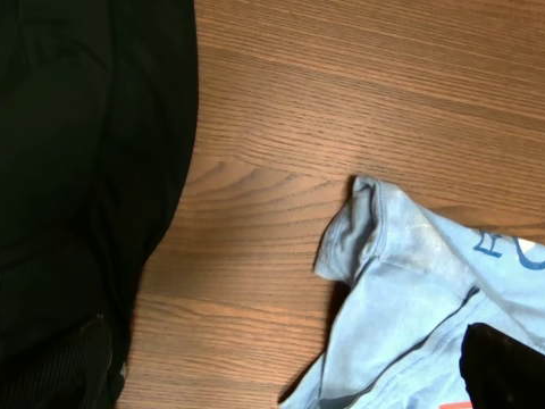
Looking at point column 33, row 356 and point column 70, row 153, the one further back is point column 70, row 153.
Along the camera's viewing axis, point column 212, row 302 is 32 cm out.
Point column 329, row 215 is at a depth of 33 cm.
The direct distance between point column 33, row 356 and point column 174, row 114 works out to 25 cm.
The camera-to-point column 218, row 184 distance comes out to 32 cm.
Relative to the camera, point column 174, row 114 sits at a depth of 30 cm.
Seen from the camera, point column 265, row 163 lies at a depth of 32 cm.
